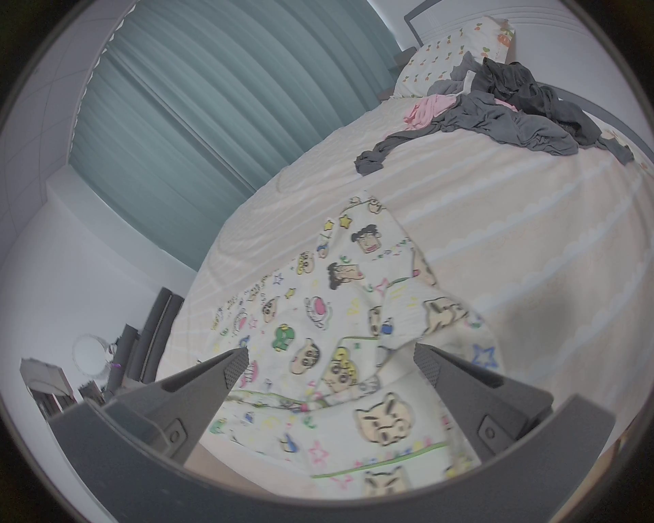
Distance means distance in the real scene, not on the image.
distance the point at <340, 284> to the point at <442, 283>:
0.132 m
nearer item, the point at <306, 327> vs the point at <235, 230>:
the point at <306, 327>
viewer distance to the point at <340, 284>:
0.248 m
